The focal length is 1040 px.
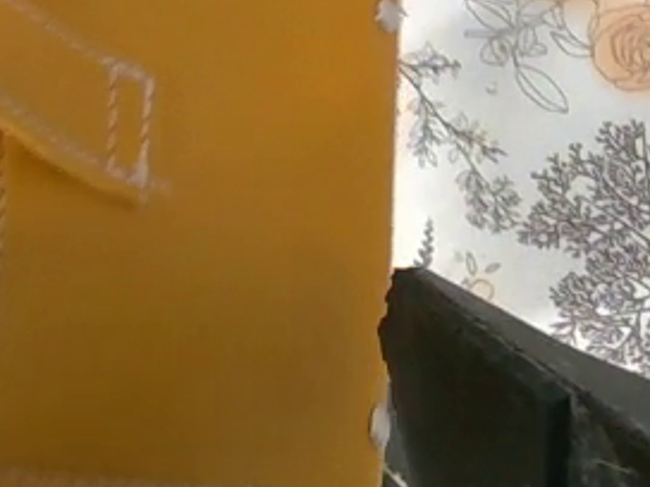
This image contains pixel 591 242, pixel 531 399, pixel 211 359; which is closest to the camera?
pixel 531 399

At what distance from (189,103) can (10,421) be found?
5.5 centimetres

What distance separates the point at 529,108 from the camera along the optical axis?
0.352 metres

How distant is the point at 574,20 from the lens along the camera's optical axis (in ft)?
1.141

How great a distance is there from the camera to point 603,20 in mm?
345

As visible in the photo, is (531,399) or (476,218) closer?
(531,399)

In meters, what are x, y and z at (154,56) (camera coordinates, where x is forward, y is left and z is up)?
(0.152, 0.025, 0.028)

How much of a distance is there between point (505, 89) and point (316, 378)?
210mm

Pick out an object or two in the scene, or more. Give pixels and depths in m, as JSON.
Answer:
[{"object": "small stud", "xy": [390, 17], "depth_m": 0.187}]

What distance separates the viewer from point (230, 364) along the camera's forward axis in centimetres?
15.5

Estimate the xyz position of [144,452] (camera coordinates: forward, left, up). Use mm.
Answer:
(143, 25, -29)

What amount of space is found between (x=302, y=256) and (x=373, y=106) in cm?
3.2

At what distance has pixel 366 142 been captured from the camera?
180 millimetres

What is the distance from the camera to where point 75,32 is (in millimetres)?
142

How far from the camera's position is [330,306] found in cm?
17.0

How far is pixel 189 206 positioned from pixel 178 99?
1.6 cm

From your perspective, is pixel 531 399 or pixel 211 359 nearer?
pixel 531 399

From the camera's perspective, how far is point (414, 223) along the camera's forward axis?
0.366 meters
